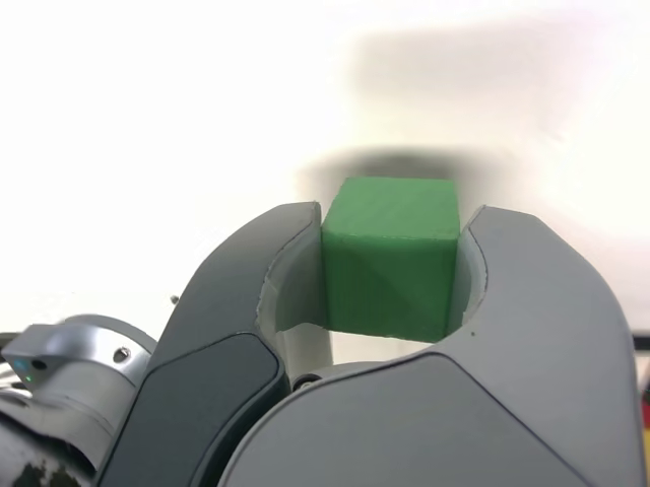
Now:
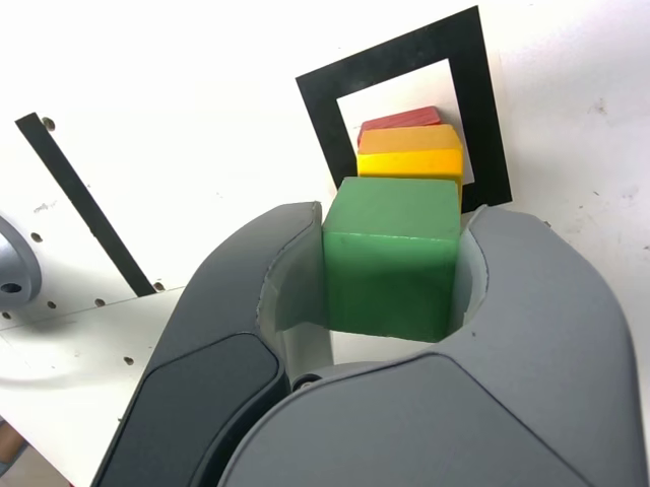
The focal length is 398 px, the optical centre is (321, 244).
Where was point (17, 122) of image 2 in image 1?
hidden
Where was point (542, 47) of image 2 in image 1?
out of view
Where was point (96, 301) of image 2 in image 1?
hidden
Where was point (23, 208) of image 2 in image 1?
hidden
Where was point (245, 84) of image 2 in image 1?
hidden
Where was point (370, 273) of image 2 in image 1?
moved
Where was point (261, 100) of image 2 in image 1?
hidden
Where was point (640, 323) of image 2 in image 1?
out of view
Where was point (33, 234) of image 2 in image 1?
hidden
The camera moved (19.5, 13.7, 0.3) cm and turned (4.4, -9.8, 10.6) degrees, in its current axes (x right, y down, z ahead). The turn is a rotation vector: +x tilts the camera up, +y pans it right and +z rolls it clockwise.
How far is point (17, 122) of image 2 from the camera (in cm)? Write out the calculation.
Match in image 1: hidden, so can't triangulate
Depth ≈ 26.2 cm
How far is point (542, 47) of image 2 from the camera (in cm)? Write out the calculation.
Match in image 1: out of view, so can't triangulate
Depth ≈ 19.3 cm
